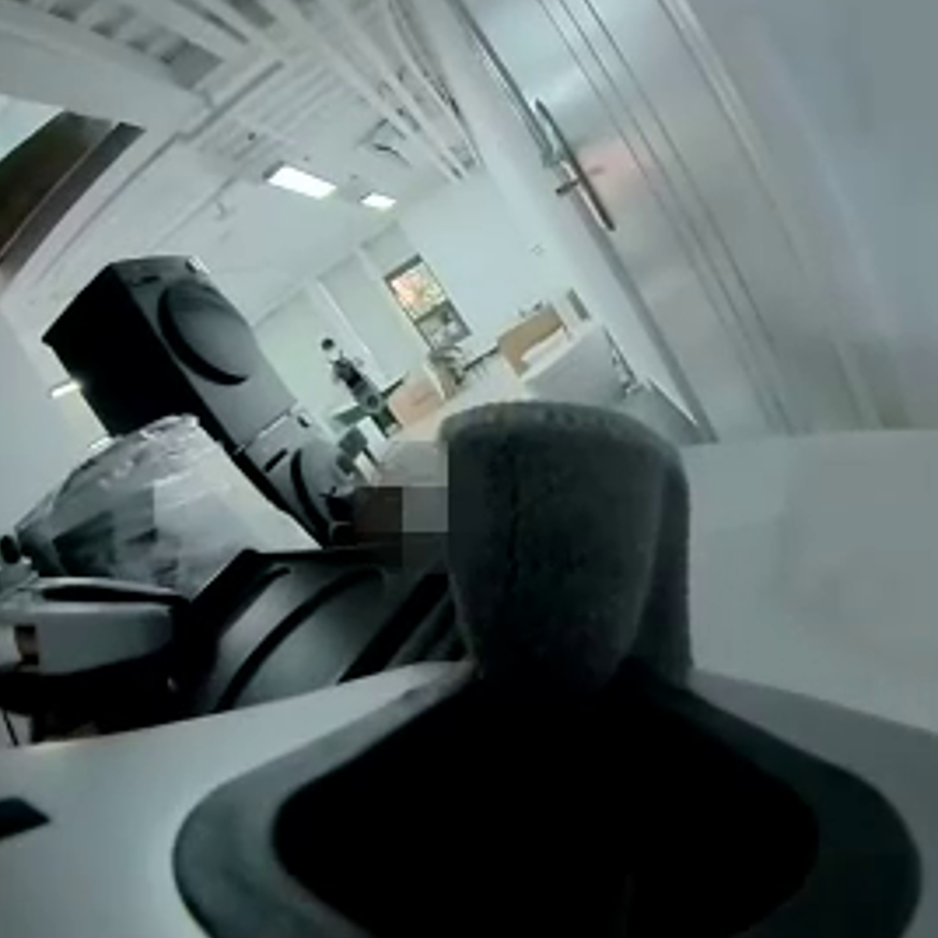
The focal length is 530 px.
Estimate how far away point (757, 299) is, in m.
0.602
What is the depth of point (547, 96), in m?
1.002
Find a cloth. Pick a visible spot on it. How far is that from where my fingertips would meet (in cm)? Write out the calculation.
Where the fingertips would meet: pixel (515, 646), depth ~ 10.7 cm
Cloth: pixel (565, 502), depth ~ 9.0 cm
Forward = object depth - fingertip depth = 9.0 - 10.7 = -1.7 cm
Right of the fingertips ~ 1.0 cm
Down from the fingertips ~ -3.5 cm
Distance = sqrt(forward**2 + right**2 + down**2) = sqrt((-1.7)**2 + 1.0**2 + (-3.5)**2) = 4.0 cm
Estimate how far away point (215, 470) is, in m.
1.336
